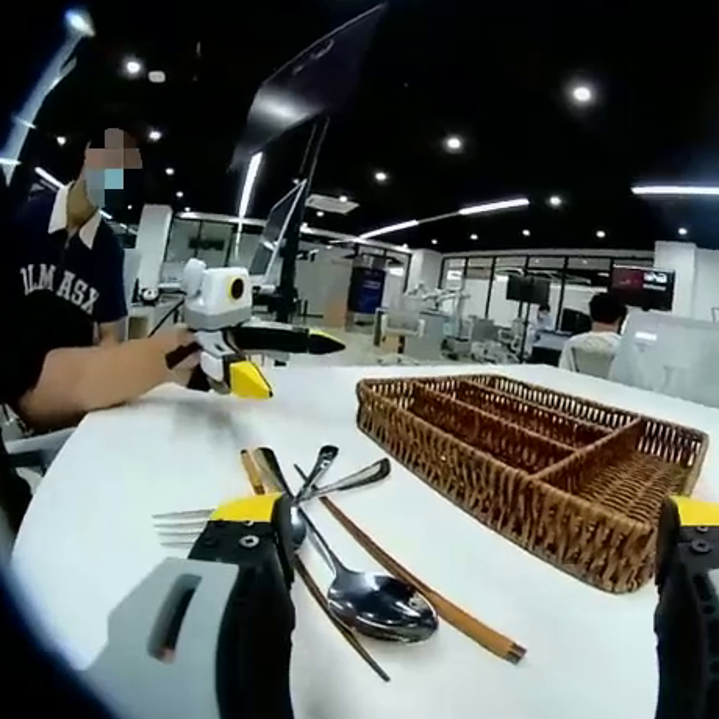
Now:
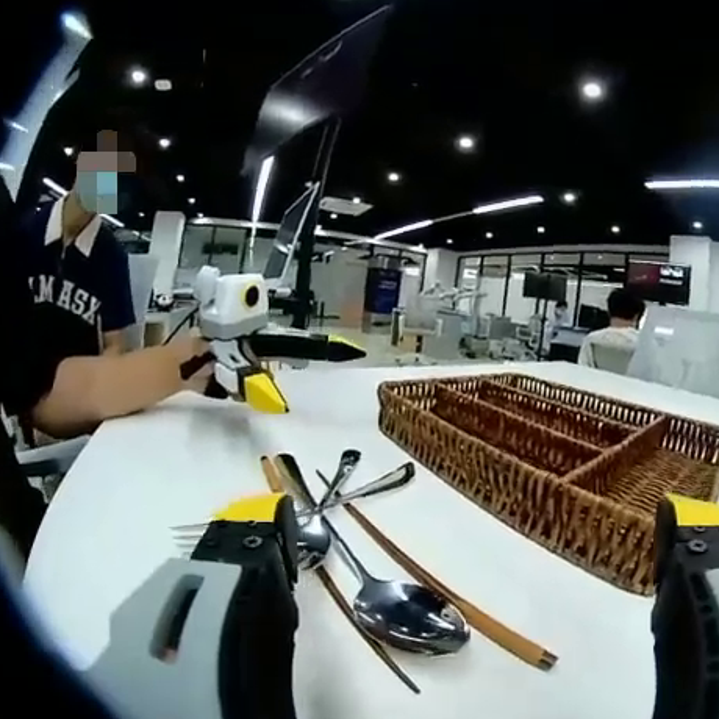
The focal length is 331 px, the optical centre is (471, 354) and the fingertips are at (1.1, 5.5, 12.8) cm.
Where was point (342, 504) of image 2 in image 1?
[319, 497]
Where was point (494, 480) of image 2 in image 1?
[468, 477]
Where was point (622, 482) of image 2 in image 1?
[596, 482]
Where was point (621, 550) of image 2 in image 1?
[590, 547]
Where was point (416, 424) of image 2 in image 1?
[393, 421]
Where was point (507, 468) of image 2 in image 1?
[479, 465]
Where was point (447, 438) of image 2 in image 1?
[423, 435]
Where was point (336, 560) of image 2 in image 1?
[312, 551]
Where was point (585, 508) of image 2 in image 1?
[554, 505]
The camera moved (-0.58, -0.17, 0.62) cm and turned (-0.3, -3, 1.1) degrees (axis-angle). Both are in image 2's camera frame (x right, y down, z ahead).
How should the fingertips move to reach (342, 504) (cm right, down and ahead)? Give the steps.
In image 1: (319, 497)
Lens distortion: too large to triangulate
Estimated depth ≈ 21.2 cm
Right of the camera ≈ -9.4 cm
Down from the camera ≈ 11.0 cm
Offset = (right, down, depth) - fingertips = (-9.4, 11.0, 21.2) - (1.1, 5.5, 12.8) = (-10.5, 5.5, 8.4) cm
Would closing now pinch that exact spot? no
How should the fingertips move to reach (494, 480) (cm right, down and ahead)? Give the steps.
In image 1: (468, 477)
Lens distortion: small
Corrected for the turn = (468, 477) rotated by (0.3, 3, -1.1) degrees = (488, 475)
Shift in x = 488 - 494 = -6 px, too small to triangulate
Estimated depth ≈ 22.7 cm
Right of the camera ≈ 1.7 cm
Down from the camera ≈ 9.1 cm
Offset = (right, down, depth) - fingertips = (1.7, 9.1, 22.7) - (1.1, 5.5, 12.8) = (0.6, 3.6, 9.9) cm
Would closing now pinch that exact spot? no
